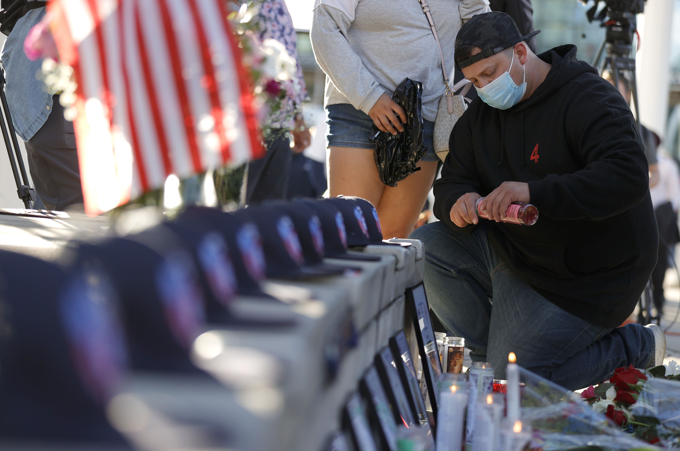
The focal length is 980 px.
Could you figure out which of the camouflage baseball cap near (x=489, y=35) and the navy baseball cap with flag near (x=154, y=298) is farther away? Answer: the camouflage baseball cap
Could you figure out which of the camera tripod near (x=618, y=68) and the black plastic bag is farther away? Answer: the camera tripod
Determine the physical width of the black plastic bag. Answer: around 0.5 feet
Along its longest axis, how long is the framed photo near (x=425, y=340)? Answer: around 0.9 feet
